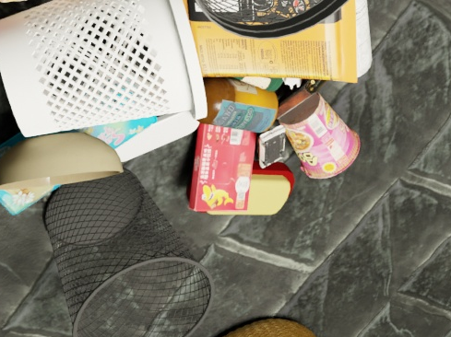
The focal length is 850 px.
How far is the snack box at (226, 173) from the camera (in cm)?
119.5
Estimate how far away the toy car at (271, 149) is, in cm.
121.6
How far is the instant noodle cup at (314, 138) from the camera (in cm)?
123.1
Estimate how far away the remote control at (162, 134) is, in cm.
115.3
